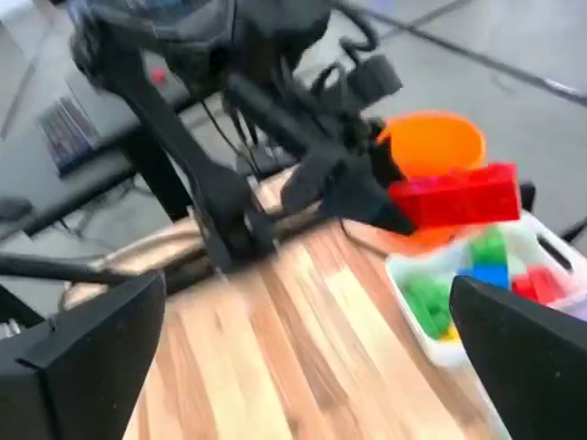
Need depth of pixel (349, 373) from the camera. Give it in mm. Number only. 517
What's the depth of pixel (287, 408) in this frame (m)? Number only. 0.503
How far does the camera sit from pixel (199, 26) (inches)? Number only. 13.5
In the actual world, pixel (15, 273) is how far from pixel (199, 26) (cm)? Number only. 44.7
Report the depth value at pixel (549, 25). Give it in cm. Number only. 263.0
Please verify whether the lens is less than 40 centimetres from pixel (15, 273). No.
